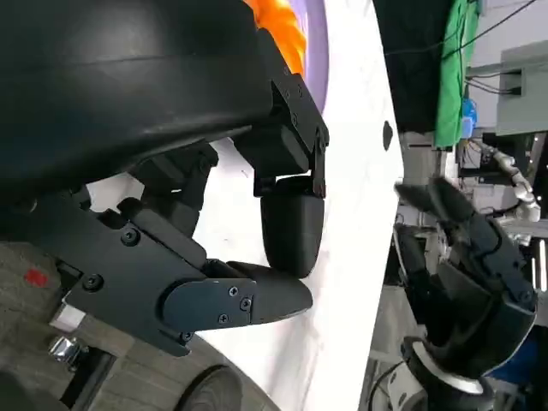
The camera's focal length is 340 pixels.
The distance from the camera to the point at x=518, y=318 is 193 millimetres.
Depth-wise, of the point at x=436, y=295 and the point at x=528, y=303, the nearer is the point at x=528, y=303.
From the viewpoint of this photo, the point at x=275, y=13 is 220 millimetres away.
